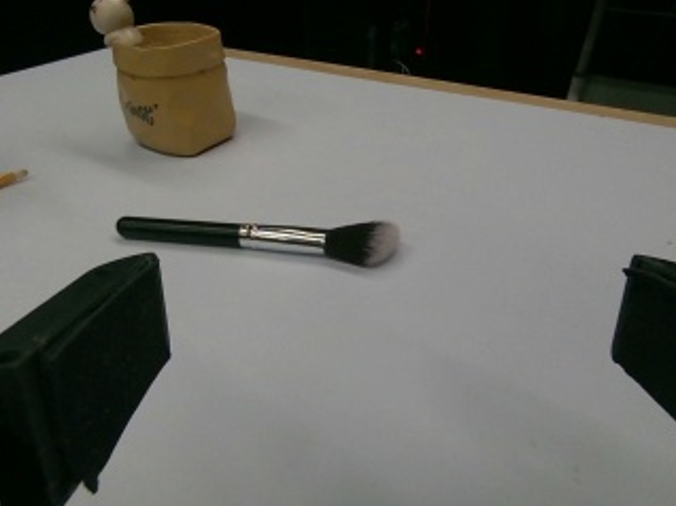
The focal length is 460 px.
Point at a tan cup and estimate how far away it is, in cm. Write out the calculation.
Pixel: (171, 69)
Edges: (119, 98), (226, 79)
Size in pixels = sqrt((226 - 119)**2 + (98 - 79)**2) = 109 px
True size ~ 7.7 cm
Distance = focal length * true size / size in pixels = 460 * 7.7 / 109 = 32.5 cm
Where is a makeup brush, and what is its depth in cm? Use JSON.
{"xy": [360, 245], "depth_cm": 22.0}
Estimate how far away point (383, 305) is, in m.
0.21
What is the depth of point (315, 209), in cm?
27.5
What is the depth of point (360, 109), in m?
0.41
